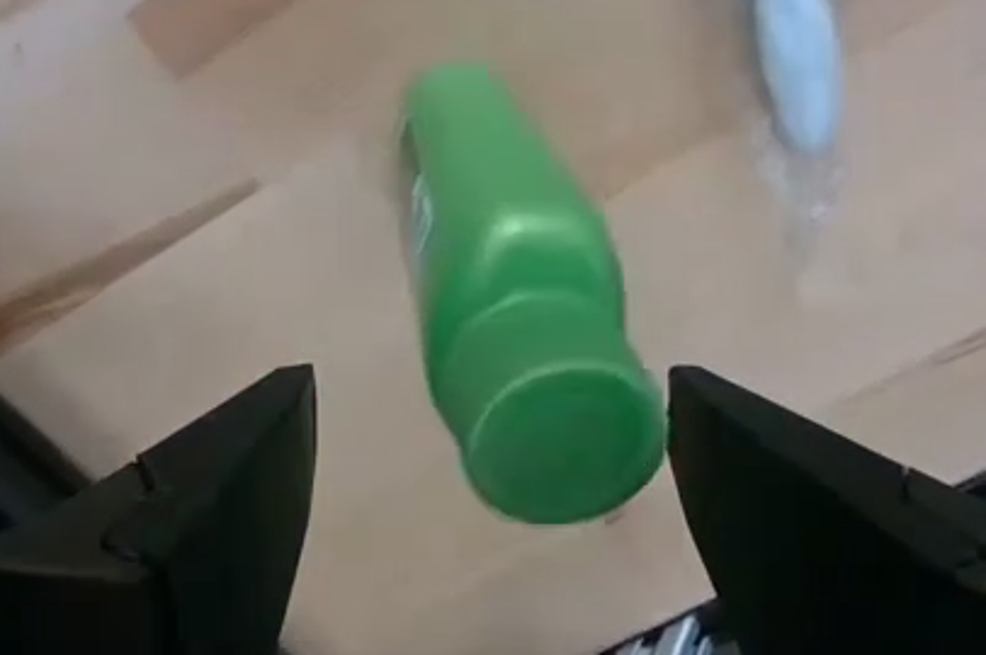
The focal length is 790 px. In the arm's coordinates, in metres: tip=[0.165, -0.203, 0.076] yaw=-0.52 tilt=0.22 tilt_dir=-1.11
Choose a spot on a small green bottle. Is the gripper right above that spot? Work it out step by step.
Small green bottle: at (547, 399)
Spot straight below the gripper: (487, 407)
Gap right in the picture ≈ 0.000 m
Gap up in the picture ≈ 0.017 m
Picture right, in the arm's axes = (cos(yaw), sin(yaw)) = (cos(-0.52), sin(-0.52)) = (0.868, -0.497)
Picture up, in the arm's axes = (-sin(yaw), cos(yaw)) = (0.497, 0.868)
Move = gap right · picture right + gap up · picture up = 0.000 · (0.868, -0.497) + 0.017 · (0.497, 0.868) = (0.008, 0.015) m
Target = tip + move = (0.165, -0.203) + (0.008, 0.015) = (0.173, -0.188) m
Distance to move = √(0.008² + 0.015²) = 0.017 m
Lined up (within 0.02 m)? 0.017 < 0.02, so yes
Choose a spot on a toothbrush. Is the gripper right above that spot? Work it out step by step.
Toothbrush: at (795, 23)
Spot straight below the gripper: (487, 407)
Gap right in the picture ≈ 0.080 m
Gap up in the picture ≈ 0.039 m
Picture right, in the arm's axes = (cos(yaw), sin(yaw)) = (cos(-0.52), sin(-0.52)) = (0.868, -0.497)
Picture up, in the arm's axes = (-sin(yaw), cos(yaw)) = (0.497, 0.868)
Move = gap right · picture right + gap up · picture up = 0.080 · (0.868, -0.497) + 0.039 · (0.497, 0.868) = (0.089, -0.006) m
Target = tip + move = (0.165, -0.203) + (0.089, -0.006) = (0.254, -0.209) m
Distance to move = √(0.089² + (-0.006)²) = 0.089 m
Lined up (within 0.02 m)? 0.089 ≥ 0.02, so no
